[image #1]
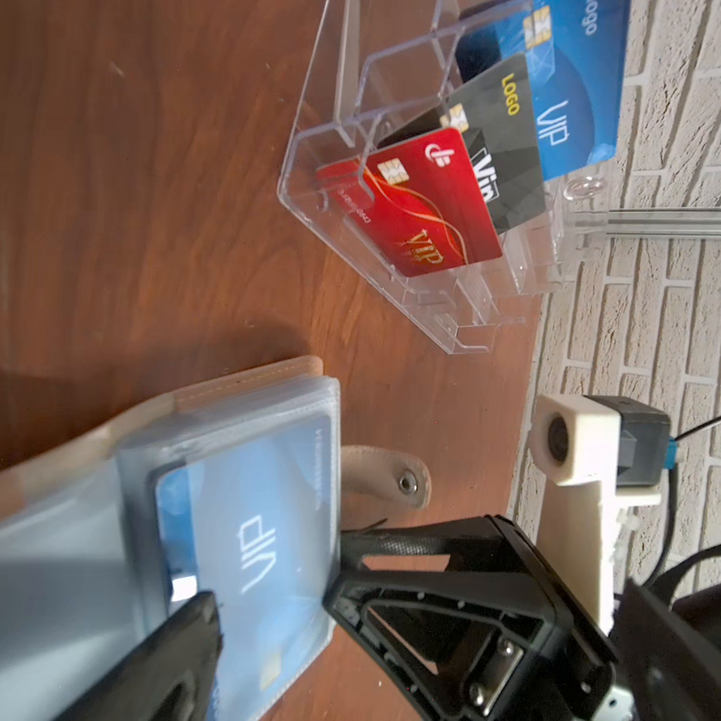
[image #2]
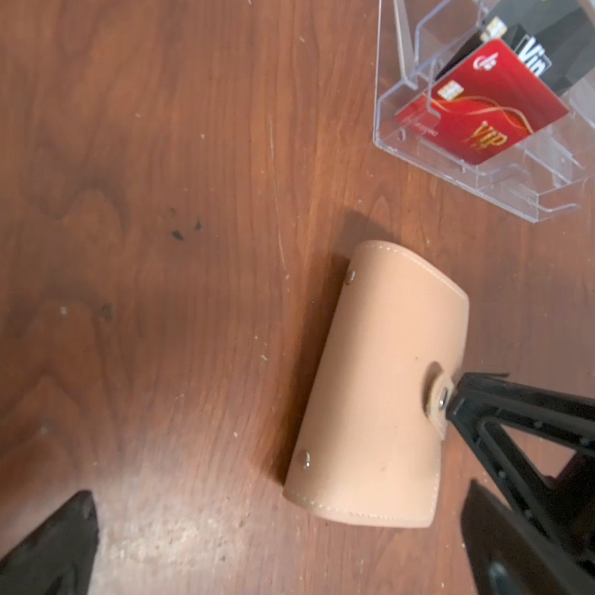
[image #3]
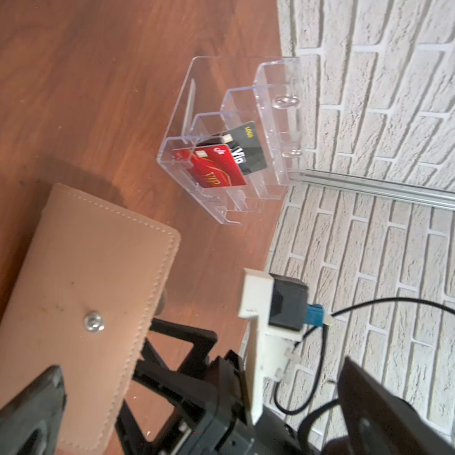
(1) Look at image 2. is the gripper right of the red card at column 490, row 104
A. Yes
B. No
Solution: B. No
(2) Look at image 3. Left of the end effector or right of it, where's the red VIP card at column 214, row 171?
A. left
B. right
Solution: B. right
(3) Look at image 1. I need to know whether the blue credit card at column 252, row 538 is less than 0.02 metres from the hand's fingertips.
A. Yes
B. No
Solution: B. No
